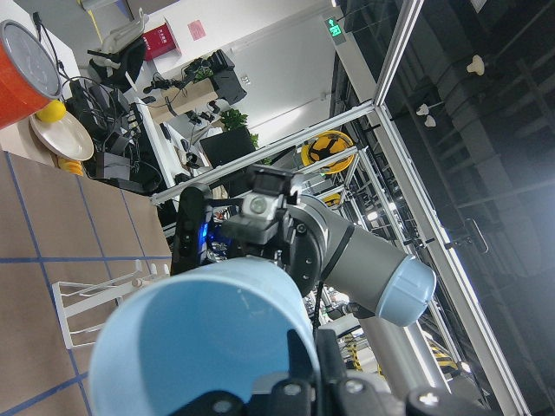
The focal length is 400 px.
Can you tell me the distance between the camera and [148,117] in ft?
6.983

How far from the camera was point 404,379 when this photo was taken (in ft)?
1.721

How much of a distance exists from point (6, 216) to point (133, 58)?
2.084m

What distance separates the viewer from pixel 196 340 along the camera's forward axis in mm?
202

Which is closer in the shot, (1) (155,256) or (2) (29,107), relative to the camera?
(2) (29,107)

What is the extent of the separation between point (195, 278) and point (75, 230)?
0.915 metres

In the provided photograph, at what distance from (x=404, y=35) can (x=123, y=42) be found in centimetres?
202.0

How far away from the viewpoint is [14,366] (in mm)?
626

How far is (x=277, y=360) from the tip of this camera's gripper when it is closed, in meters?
0.050

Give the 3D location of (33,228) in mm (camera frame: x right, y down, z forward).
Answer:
(-493, 37, 803)

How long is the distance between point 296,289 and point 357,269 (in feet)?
0.750

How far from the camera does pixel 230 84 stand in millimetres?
2276

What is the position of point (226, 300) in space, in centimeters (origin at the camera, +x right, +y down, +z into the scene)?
(-2.8, 4.8, 21.2)

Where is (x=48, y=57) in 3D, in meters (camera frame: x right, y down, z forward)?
(-0.497, -0.327, 0.860)

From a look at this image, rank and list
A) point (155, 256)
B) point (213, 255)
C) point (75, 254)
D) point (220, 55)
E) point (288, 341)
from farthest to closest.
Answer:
1. point (220, 55)
2. point (155, 256)
3. point (75, 254)
4. point (213, 255)
5. point (288, 341)

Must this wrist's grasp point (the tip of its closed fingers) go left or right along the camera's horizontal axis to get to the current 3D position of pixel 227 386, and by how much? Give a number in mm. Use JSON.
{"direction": "left", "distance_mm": 38}

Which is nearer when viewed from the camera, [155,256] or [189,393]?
[189,393]

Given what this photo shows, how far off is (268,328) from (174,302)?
0.053 metres

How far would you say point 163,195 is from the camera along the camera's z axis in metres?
1.482

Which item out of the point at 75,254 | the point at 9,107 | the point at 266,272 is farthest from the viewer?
the point at 75,254

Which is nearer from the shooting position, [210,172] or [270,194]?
[270,194]

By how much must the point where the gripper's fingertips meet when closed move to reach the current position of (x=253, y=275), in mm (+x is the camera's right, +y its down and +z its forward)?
(-23, -31, 2)

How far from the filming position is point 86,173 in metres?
1.208

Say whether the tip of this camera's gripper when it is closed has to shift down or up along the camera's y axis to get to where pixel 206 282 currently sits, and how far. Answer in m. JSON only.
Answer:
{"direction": "up", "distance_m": 0.020}

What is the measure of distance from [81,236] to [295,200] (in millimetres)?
871

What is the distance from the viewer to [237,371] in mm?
204

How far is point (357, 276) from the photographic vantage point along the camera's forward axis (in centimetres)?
41.6
